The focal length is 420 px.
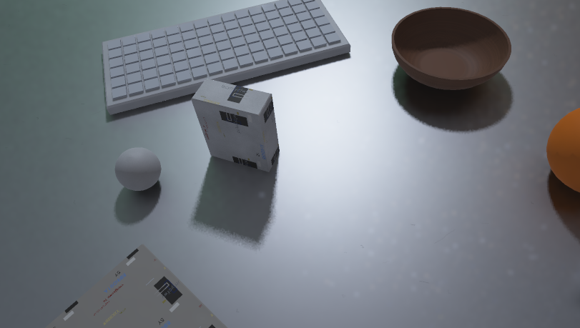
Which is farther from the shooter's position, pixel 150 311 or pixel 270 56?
pixel 270 56

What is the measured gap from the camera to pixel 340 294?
0.351 m

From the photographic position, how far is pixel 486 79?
44.4 cm

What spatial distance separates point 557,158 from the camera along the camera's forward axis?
0.371 metres

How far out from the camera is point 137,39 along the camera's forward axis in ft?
1.805

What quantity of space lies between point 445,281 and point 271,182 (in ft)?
0.603

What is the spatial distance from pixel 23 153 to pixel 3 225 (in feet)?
0.296

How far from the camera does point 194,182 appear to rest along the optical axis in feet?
1.407

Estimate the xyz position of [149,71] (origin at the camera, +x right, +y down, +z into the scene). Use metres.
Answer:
(-0.171, -0.113, 0.511)

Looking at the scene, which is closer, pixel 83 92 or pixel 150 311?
pixel 150 311

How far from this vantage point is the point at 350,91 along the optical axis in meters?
0.493

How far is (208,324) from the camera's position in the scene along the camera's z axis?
33.3 cm

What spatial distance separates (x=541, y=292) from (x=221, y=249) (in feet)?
0.890

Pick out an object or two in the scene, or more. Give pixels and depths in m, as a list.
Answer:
- bowl (450, 47): 0.520 m
- ball (137, 169): 0.396 m
- box (237, 123): 0.383 m
- keyboard (218, 51): 0.529 m

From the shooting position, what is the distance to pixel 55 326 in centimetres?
34.0

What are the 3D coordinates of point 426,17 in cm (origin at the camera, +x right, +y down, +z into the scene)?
(16.9, -18.1, 51.6)

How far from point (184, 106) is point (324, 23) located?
8.26 inches
